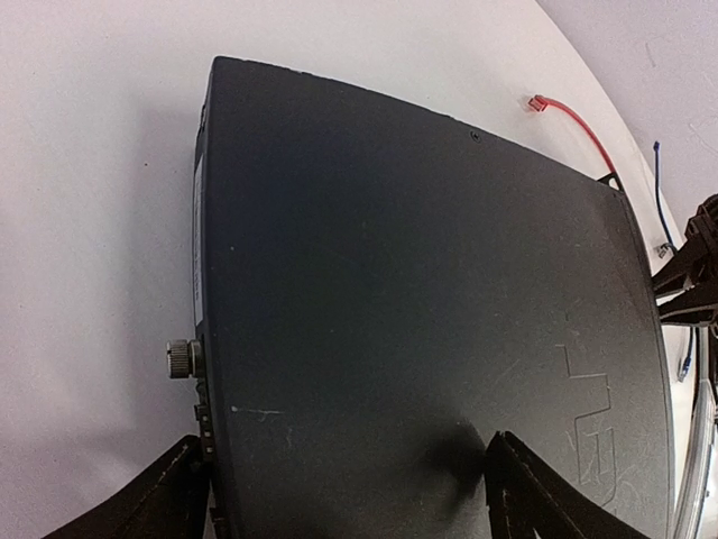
the knurled thumbscrew located at column 181, row 357 distance from lens (millimeters): 86
camera range to pixel column 420, row 182 (millimeters): 121
distance camera to pixel column 387, row 282 (millimeters): 103
Euclidean distance the knurled thumbscrew located at column 181, row 357 to pixel column 240, row 65 (millimeters): 88
